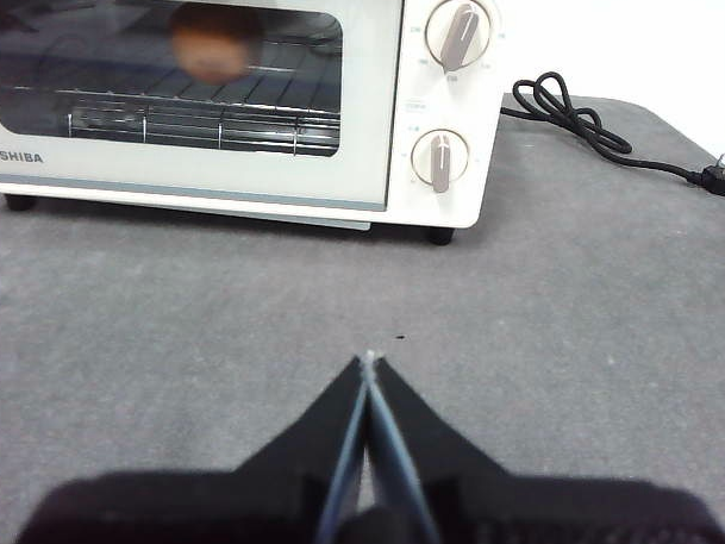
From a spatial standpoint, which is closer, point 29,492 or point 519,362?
point 29,492

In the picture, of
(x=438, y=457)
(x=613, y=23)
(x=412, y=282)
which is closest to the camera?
(x=438, y=457)

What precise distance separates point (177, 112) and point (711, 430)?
357 mm

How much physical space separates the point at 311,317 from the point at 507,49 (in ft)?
0.642

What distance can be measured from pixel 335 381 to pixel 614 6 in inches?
29.28

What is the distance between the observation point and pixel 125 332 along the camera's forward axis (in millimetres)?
309

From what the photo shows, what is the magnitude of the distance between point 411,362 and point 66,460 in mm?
173

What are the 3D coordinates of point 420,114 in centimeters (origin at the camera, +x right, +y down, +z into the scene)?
(3.6, -9.8, 33.1)

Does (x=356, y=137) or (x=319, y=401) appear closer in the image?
(x=319, y=401)

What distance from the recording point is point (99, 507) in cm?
5.3

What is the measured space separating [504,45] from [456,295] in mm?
156

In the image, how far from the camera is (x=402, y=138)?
341 mm

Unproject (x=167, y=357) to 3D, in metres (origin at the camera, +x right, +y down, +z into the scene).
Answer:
(-0.106, 0.047, 0.295)

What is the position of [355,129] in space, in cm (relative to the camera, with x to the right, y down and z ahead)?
(-0.5, -9.2, 34.2)

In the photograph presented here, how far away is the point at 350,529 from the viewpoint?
105mm

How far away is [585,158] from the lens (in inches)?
22.74

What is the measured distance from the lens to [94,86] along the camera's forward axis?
337 millimetres

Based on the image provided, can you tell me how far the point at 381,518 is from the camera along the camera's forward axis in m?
0.104

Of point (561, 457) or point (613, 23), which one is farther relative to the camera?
point (613, 23)

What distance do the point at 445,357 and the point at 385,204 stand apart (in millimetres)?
120

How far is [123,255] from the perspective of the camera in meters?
0.370

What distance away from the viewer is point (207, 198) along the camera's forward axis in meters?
0.374

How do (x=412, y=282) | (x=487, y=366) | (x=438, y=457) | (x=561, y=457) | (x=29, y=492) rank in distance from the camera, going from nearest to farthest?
(x=438, y=457), (x=29, y=492), (x=561, y=457), (x=487, y=366), (x=412, y=282)
